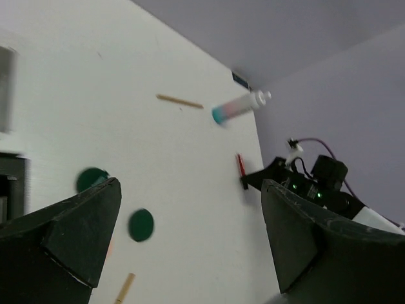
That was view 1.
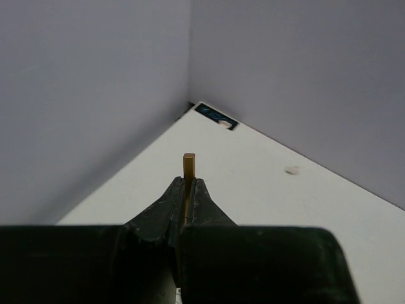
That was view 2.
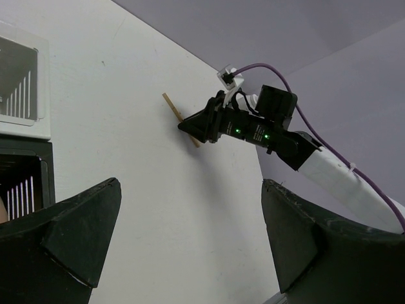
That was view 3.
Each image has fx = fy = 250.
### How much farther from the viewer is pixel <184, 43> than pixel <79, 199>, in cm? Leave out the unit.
59.4

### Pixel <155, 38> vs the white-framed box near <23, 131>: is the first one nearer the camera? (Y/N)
N

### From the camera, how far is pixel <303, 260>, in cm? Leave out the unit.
8.7

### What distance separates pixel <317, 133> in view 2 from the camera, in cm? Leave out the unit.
49.3

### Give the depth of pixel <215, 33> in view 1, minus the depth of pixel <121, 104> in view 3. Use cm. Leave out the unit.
19.6

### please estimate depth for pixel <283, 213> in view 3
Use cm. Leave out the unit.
10.7

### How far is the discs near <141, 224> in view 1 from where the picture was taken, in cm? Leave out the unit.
41.3

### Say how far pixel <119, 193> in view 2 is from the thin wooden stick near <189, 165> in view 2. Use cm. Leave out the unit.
34.9

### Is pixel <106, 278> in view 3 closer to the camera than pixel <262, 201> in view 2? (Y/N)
Y

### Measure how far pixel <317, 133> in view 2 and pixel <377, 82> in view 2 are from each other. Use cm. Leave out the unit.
13.8

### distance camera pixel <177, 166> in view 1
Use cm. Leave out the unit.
52.4

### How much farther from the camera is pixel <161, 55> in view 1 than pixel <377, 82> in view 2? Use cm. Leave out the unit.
19.0

